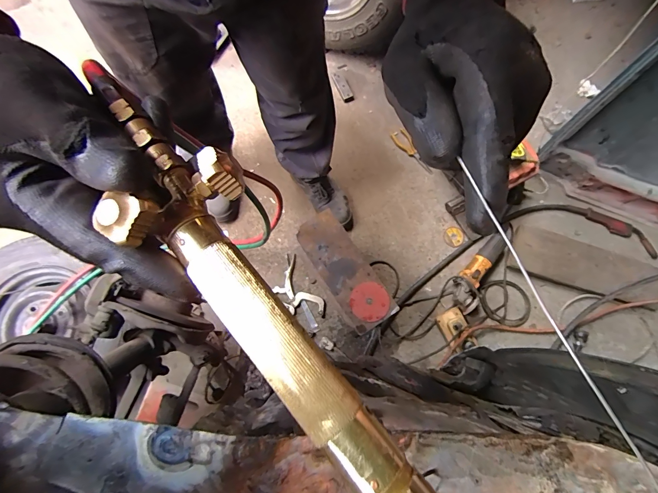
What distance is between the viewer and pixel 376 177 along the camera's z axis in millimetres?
1215

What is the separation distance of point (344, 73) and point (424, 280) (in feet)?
2.696

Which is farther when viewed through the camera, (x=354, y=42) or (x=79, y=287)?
(x=354, y=42)

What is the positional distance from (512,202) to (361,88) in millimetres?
690

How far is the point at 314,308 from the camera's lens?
111.6 cm

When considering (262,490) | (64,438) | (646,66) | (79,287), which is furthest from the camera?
(79,287)

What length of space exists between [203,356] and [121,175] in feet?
2.079

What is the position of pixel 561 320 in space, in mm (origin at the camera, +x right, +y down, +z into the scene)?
(754, 239, 1104)

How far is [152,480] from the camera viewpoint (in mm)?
136

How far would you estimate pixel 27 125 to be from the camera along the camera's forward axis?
151mm

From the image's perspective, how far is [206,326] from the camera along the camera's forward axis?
676mm

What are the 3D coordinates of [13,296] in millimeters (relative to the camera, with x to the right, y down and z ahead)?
(-966, 153, 1043)

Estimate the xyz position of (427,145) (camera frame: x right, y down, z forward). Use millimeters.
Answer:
(54, -55, 186)

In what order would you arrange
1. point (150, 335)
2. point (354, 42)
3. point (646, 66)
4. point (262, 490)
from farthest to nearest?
1. point (354, 42)
2. point (646, 66)
3. point (150, 335)
4. point (262, 490)

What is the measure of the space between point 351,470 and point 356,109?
50.49 inches

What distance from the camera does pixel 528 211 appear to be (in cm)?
123.0

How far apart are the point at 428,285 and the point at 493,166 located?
1015 millimetres

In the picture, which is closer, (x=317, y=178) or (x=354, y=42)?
(x=317, y=178)

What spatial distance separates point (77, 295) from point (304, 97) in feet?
2.998

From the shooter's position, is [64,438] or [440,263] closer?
[64,438]

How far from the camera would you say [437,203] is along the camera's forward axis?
120.4 centimetres

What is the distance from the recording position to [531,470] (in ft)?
0.639

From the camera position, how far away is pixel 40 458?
0.129 metres
